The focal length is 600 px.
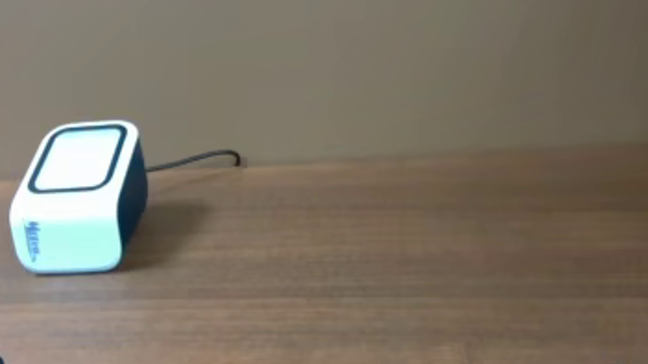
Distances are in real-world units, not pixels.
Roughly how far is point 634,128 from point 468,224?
240mm

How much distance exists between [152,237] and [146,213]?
1.90 inches

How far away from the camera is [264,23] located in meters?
0.575

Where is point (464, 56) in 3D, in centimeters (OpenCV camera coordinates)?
(13.5, -12.2, 58.5)

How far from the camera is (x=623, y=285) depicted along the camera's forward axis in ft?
1.360

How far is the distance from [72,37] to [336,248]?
1.128 ft

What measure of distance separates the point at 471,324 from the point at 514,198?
182mm

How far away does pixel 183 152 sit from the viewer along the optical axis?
2.105ft

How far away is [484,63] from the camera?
0.587 m

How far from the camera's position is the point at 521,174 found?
1.896 ft

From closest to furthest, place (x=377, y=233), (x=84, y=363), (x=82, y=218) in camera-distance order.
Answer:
(x=84, y=363), (x=82, y=218), (x=377, y=233)

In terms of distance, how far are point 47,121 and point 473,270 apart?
18.31 inches

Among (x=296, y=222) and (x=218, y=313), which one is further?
(x=296, y=222)

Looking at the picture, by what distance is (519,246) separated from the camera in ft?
1.528

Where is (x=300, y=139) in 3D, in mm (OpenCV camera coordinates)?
(-26, -45, 630)

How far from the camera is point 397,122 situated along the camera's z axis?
2.029ft

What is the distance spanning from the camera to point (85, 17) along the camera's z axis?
0.577 meters

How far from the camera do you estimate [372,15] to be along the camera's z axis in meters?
0.569

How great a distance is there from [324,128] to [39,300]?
315 millimetres

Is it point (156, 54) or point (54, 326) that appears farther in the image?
point (156, 54)

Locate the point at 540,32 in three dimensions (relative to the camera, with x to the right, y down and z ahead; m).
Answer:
(0.204, -0.142, 0.573)

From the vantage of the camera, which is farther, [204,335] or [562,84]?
[562,84]

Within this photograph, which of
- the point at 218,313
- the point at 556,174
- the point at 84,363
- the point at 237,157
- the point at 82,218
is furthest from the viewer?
the point at 237,157
